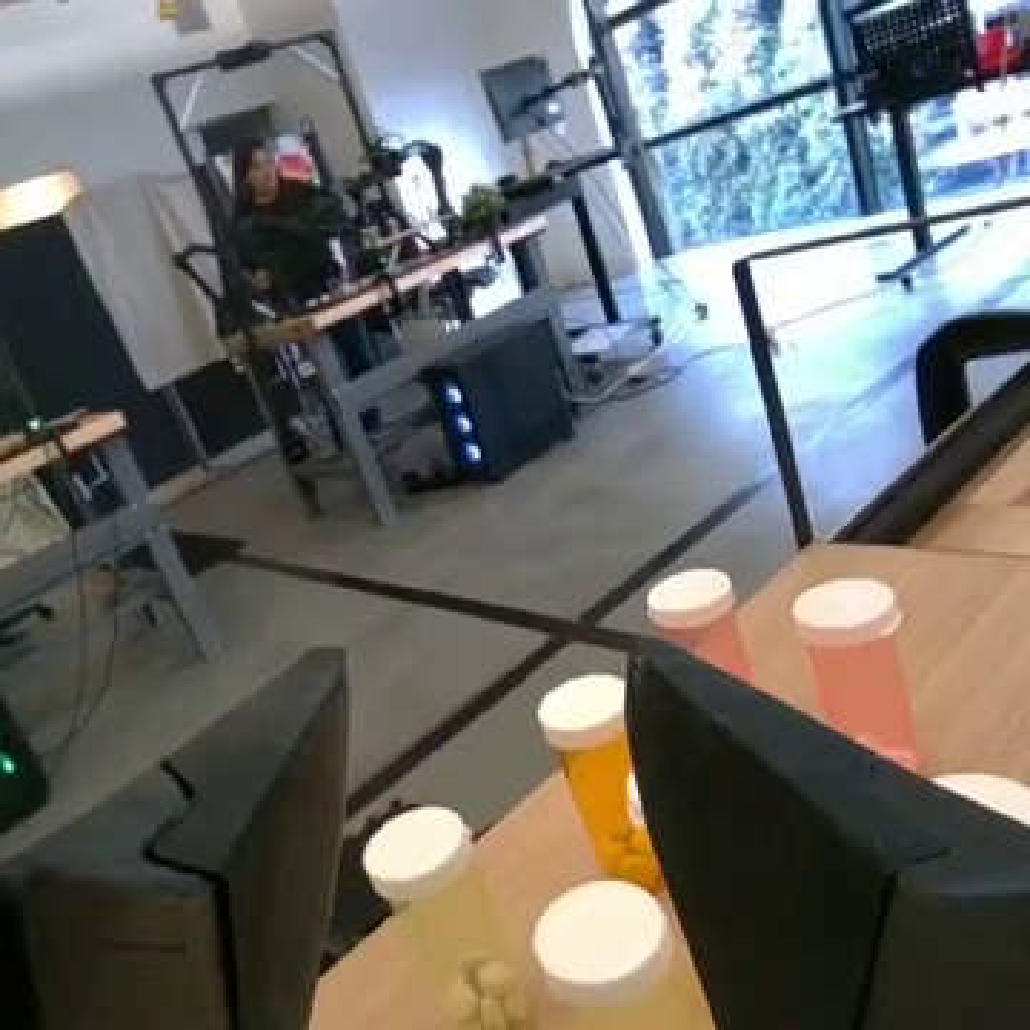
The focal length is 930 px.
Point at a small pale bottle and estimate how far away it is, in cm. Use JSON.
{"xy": [851, 616], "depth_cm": 24.5}
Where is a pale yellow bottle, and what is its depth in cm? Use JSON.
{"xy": [602, 928], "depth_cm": 20.9}
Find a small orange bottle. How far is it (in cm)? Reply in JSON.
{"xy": [582, 705], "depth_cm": 26.9}
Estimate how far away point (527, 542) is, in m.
2.813
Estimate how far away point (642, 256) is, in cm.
448.7
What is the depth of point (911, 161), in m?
3.800
